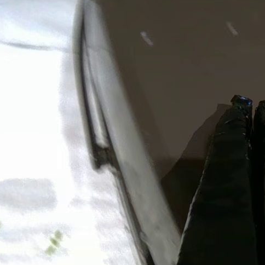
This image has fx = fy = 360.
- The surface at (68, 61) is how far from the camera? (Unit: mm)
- 459 millimeters, roughly.
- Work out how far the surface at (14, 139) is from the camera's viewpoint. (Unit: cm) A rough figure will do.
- It's about 42 centimeters away.
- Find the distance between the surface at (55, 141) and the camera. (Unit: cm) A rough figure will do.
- 42 centimeters from the camera.
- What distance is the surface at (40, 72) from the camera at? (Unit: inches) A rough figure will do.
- About 18 inches from the camera.
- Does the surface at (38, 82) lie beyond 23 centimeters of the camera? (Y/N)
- Y
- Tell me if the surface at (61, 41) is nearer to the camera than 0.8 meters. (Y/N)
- Y
